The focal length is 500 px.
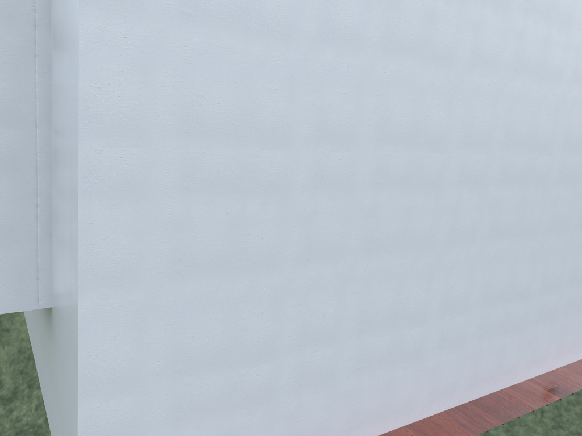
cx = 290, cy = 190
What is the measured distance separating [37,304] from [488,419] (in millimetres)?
2501

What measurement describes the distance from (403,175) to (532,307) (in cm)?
155

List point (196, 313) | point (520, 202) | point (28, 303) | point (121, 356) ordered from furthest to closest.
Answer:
point (520, 202)
point (28, 303)
point (196, 313)
point (121, 356)

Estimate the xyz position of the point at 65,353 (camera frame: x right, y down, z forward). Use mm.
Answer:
(-903, 658, 2016)

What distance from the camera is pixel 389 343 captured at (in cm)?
260

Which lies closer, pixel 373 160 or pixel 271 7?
pixel 271 7

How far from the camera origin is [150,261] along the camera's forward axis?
1.84 m

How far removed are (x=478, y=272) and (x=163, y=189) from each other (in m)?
1.93

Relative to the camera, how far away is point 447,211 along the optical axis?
104 inches

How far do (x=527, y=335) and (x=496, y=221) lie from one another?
931mm

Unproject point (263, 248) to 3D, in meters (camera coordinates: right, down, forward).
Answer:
(-0.11, 0.25, 2.09)

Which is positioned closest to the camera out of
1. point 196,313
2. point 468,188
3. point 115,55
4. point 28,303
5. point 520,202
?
point 115,55

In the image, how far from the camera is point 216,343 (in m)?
2.05

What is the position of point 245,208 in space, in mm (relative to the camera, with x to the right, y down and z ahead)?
(-183, 73, 2010)

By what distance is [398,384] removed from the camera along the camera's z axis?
106 inches

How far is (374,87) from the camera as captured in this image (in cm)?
225

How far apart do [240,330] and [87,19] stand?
1.31 m

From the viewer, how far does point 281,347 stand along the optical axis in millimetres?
2228

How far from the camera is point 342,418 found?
2.51 m

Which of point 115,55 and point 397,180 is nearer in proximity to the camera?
point 115,55

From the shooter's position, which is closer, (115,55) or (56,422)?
(115,55)

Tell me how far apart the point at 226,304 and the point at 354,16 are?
4.31 ft

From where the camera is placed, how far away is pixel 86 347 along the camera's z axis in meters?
1.77
